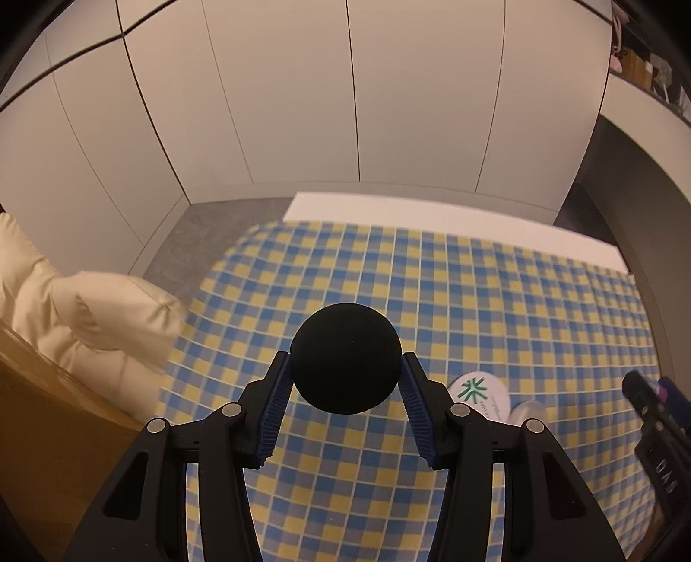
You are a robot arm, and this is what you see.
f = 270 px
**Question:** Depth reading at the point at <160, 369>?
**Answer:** 0.251 m

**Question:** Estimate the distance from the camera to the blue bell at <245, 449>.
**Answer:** not found

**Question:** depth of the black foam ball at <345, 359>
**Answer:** 0.111 m

